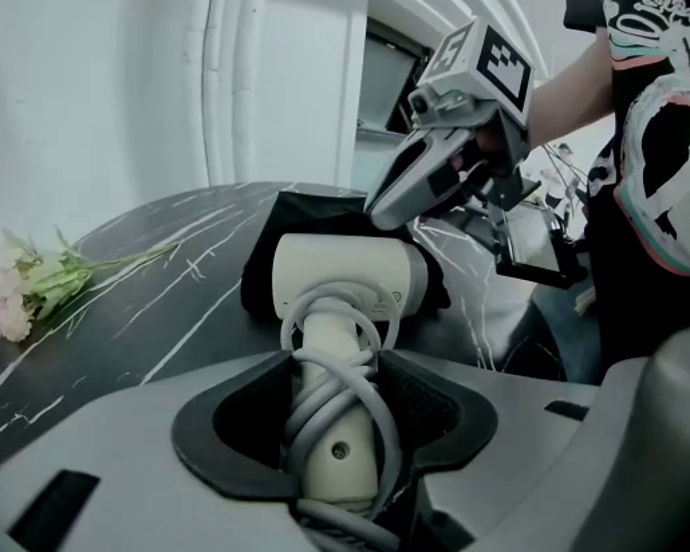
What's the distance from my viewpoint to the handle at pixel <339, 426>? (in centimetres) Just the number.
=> 7.1
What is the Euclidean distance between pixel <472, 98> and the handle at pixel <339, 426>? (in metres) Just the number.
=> 0.209
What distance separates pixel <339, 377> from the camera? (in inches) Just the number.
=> 3.1
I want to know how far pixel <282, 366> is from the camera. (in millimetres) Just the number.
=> 83
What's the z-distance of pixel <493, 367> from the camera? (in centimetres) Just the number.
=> 15.7
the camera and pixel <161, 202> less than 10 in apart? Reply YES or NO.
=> NO
